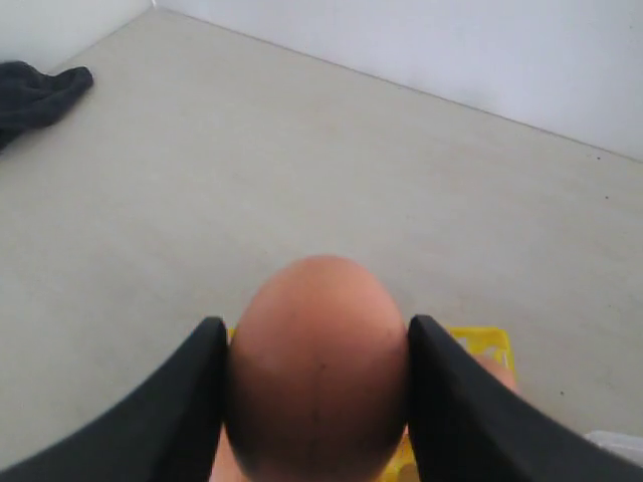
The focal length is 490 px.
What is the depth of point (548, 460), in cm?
6.3
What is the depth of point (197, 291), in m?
0.411
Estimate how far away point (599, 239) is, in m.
0.382
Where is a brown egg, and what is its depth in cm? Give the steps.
Pixel: (317, 366)
Edge pixels: (228, 369), (407, 369)
Size in the image = 407 − 228 = 179 px
Actual size ≈ 3.7 cm
Depth = focal length × actual size / size in the image = 490 × 3.7 / 179 = 10.1 cm
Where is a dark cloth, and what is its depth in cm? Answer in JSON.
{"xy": [36, 99], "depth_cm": 60.2}
